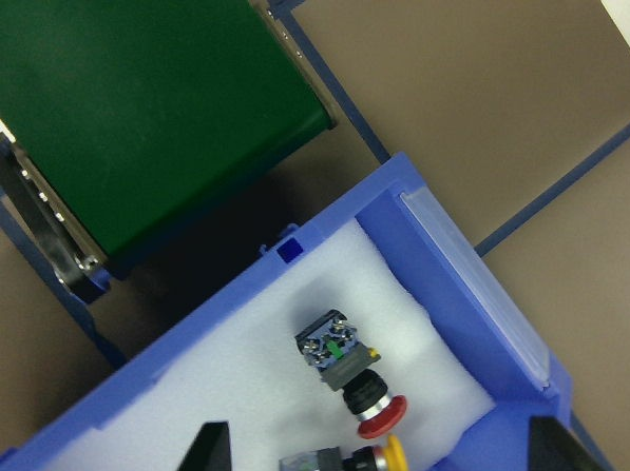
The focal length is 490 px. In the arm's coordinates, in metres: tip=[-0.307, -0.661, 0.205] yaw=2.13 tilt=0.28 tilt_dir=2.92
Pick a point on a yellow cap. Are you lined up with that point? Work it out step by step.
Yellow cap: at (397, 466)
Going straight down, the gripper lands at: (313, 367)
Error right in the picture ≈ 0.048 m
Error up in the picture ≈ -0.059 m
Picture right, in the arm's axes = (cos(yaw), sin(yaw)) = (cos(2.13), sin(2.13)) = (-0.531, 0.848)
Picture up, in the arm's axes = (-sin(yaw), cos(yaw)) = (-0.848, -0.531)
Move = error right · picture right + error up · picture up = 0.048 · (-0.531, 0.848) + (-0.059) · (-0.848, -0.531) = (0.025, 0.072) m
New position = tip + move = (-0.307, -0.661) + (0.025, 0.072) = (-0.282, -0.589) m
Length of the move = √(0.025² + 0.072²) = 0.076 m
Lined up (within 0.02 m)? 0.076 ≥ 0.02, so no
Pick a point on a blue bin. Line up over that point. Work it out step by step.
Blue bin: at (491, 337)
Going straight down, the gripper lands at: (313, 367)
Error right in the picture ≈ 0.115 m
Error up in the picture ≈ 0.014 m
Picture right, in the arm's axes = (cos(yaw), sin(yaw)) = (cos(2.13), sin(2.13)) = (-0.531, 0.848)
Picture up, in the arm's axes = (-sin(yaw), cos(yaw)) = (-0.848, -0.531)
Move = error right · picture right + error up · picture up = 0.115 · (-0.531, 0.848) + 0.014 · (-0.848, -0.531) = (-0.073, 0.090) m
New position = tip + move = (-0.307, -0.661) + (-0.073, 0.090) = (-0.380, -0.571) m
Length of the move = √((-0.073)² + 0.090²) = 0.116 m
Lined up before the move (within 0.02 m)? 0.116 ≥ 0.02, so no
